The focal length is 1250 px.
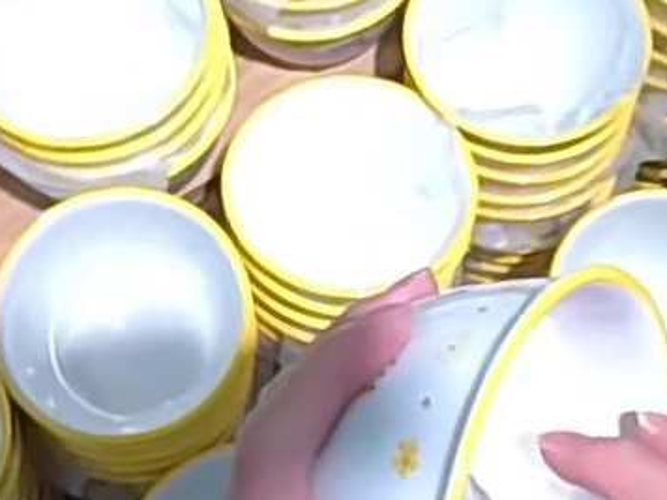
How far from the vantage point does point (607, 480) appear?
0.311 metres

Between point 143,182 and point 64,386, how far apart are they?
115 millimetres

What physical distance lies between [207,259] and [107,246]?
4.9cm

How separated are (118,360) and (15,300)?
5.8cm

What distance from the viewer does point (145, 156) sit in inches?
22.37

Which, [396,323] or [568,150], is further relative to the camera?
[568,150]

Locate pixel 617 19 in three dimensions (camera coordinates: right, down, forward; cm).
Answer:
(13.8, -11.2, 60.7)

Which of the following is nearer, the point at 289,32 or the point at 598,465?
the point at 598,465

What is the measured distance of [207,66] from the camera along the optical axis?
575 millimetres

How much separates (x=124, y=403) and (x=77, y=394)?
0.023 m

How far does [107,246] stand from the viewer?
0.618 meters

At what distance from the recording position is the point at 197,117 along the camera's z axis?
0.581m

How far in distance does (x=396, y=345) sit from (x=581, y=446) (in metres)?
0.064

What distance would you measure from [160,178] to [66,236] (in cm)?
7.0

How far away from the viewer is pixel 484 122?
59.5 cm

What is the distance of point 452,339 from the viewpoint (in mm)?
283

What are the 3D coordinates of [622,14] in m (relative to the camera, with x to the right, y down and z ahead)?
(0.141, -0.115, 0.607)

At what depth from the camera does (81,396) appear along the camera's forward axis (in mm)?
616

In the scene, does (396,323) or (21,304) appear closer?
(396,323)

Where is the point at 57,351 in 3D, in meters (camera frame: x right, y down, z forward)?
(-0.134, 0.049, 0.612)

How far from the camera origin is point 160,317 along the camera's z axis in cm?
62.0
